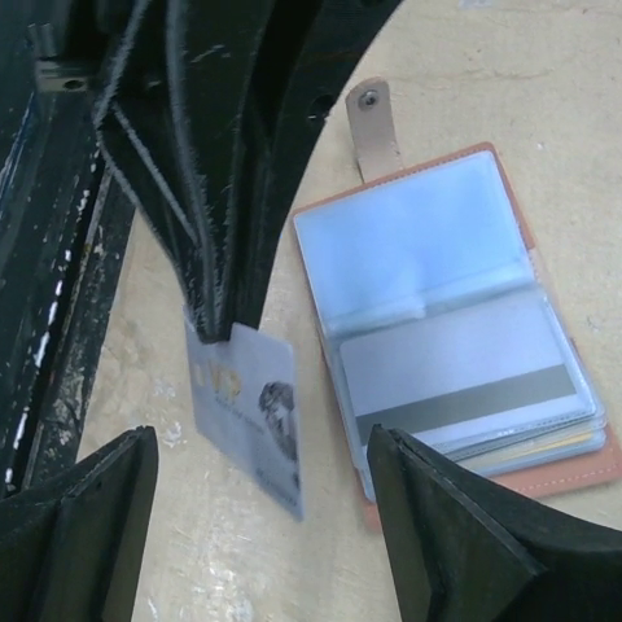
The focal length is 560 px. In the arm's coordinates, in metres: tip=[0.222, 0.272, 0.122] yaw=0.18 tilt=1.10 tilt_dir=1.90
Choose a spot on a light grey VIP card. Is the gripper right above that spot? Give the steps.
Light grey VIP card: pixel (240, 368)
Where the gripper would land: (277, 421)
Error right in the picture ≈ -0.016 m
Error up in the picture ≈ 0.018 m
Picture right, in the arm's axes = (cos(yaw), sin(yaw)) = (cos(0.18), sin(0.18)) = (0.984, 0.179)
Picture up, in the arm's axes = (-sin(yaw), cos(yaw)) = (-0.179, 0.984)
Move = error right × picture right + error up × picture up = -0.016 × (0.984, 0.179) + 0.018 × (-0.179, 0.984) = (-0.019, 0.015) m
New position = tip + move = (0.222, 0.272) + (-0.019, 0.015) = (0.203, 0.287) m
Length of the move = √((-0.019)² + 0.015²) = 0.024 m
Lined up (within 0.02 m)? 0.024 ≥ 0.02, so no
